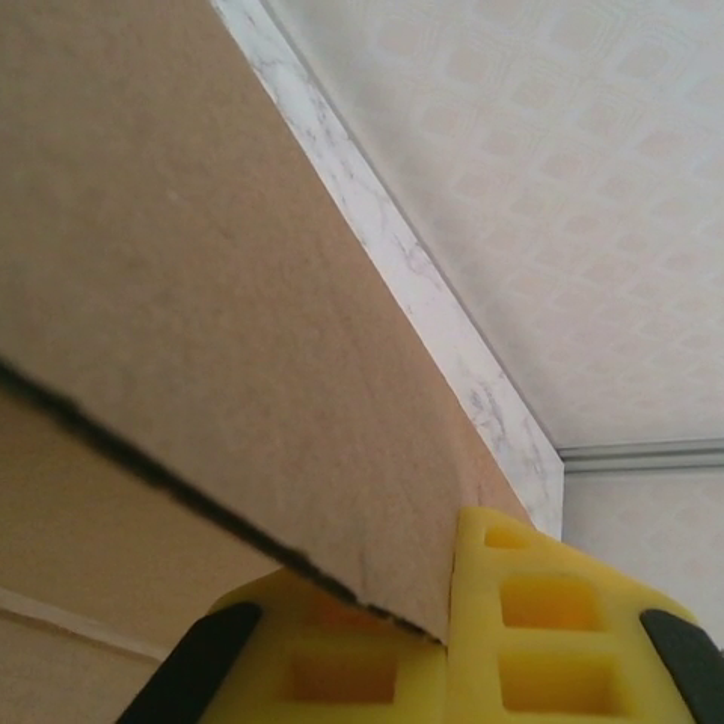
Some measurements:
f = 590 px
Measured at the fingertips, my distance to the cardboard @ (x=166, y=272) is 6.3 centimetres.
